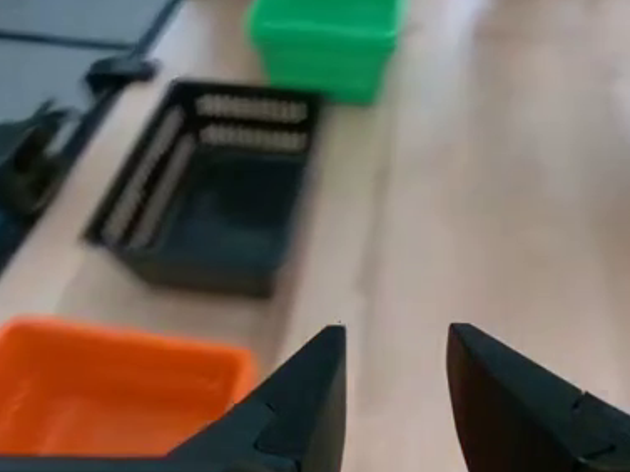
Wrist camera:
**Question:** I need to know whether the black basket located at <194, 218> is less than 100 millimetres from the hand's fingertips.
**Answer:** Nope

**Question:** alignment move for the orange basket located at <82, 390>? Roughly is fine. Write numbers in words.
**Answer:** Left: one hundred forty millimetres, down: one hundred two millimetres

